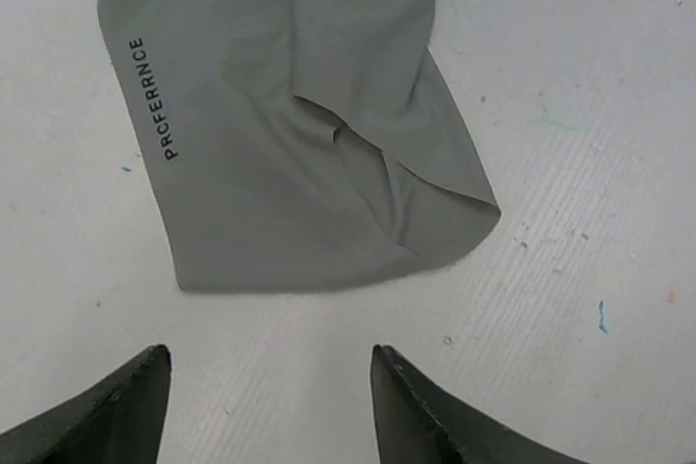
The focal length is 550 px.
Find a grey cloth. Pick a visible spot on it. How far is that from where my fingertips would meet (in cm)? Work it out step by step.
Where the fingertips would meet: pixel (272, 356), depth ~ 14.8 cm
Grey cloth: pixel (308, 148), depth ~ 30.4 cm
Ahead = object depth - fingertip depth = 30.4 - 14.8 = 15.6 cm
Right of the fingertips ~ 1.1 cm
Down from the fingertips ~ -9.0 cm
Straight-line distance = sqrt(ahead**2 + right**2 + down**2) = sqrt(15.6**2 + 1.1**2 + (-9.0)**2) = 18.0 cm
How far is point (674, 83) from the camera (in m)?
0.30
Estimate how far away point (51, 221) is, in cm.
30.9
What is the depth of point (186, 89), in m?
0.32
